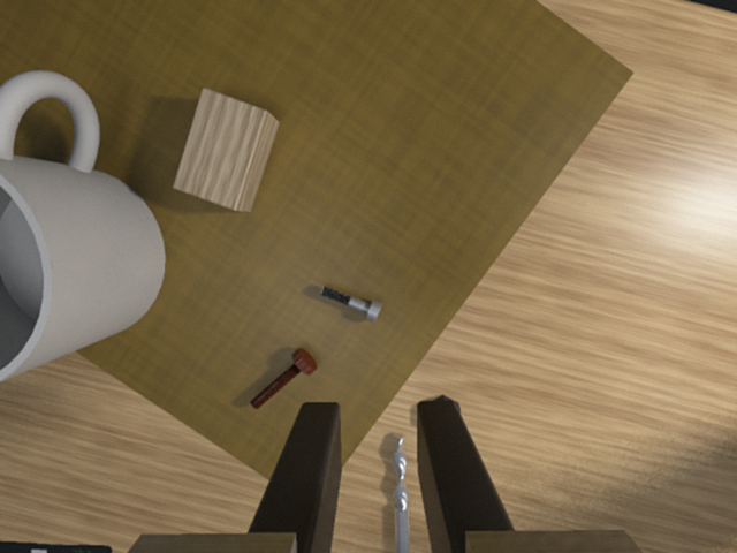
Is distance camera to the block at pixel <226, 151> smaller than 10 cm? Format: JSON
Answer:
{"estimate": false}
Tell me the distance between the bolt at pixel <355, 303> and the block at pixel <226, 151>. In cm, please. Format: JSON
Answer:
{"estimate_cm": 9.4}
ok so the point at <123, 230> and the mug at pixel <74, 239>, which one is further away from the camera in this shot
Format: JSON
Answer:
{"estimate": "point at <123, 230>"}
